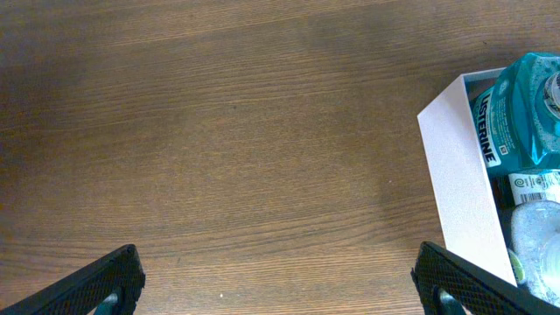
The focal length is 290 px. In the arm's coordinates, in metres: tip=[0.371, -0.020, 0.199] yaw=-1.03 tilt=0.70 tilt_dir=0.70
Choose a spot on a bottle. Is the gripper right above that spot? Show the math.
Bottle: pixel (516, 109)
Going straight down, the gripper lands at: (304, 236)
Gap right in the picture ≈ 0.142 m
Gap up in the picture ≈ 0.084 m
Picture right, in the arm's axes = (cos(yaw), sin(yaw)) = (cos(-1.03), sin(-1.03)) = (0.515, -0.857)
Picture up, in the arm's axes = (-sin(yaw), cos(yaw)) = (0.857, 0.515)
Move = gap right × picture right + gap up × picture up = 0.142 × (0.515, -0.857) + 0.084 × (0.857, 0.515) = (0.145, -0.078) m
Target = tip + move = (0.371, -0.020) + (0.145, -0.078) = (0.516, -0.098) m
Length of the move = √(0.145² + (-0.078)²) = 0.165 m
Lined up (within 0.02 m)? 0.165 ≥ 0.02, so no
